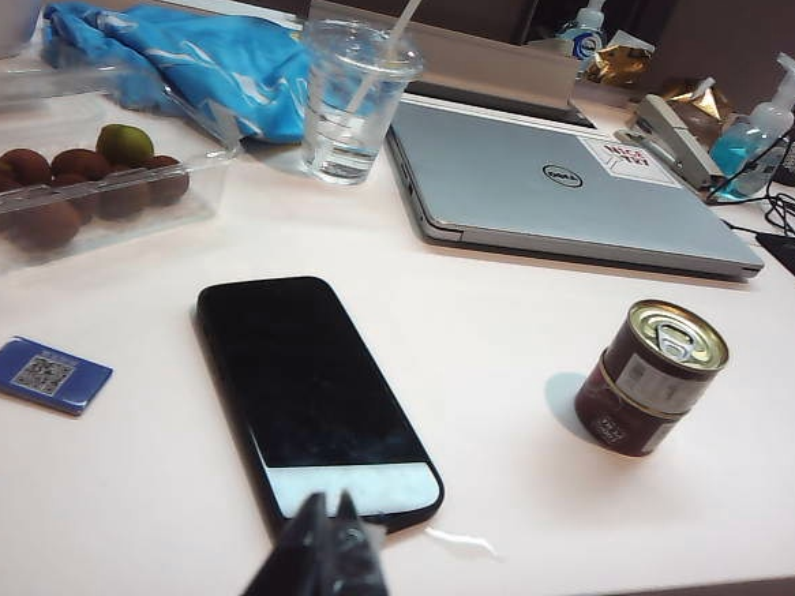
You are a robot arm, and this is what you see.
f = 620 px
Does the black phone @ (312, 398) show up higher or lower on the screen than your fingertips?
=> higher
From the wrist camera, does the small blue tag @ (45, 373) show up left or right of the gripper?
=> left
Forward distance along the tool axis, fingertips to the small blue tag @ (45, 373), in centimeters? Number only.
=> 16.4
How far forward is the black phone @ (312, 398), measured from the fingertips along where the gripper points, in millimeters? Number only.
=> 177
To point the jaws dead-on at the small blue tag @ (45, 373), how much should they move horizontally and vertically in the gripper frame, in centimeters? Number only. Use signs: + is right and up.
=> -15.3, -10.3
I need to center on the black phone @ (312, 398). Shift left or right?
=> left
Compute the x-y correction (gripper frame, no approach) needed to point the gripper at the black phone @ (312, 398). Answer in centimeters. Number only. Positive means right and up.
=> -3.2, -12.9
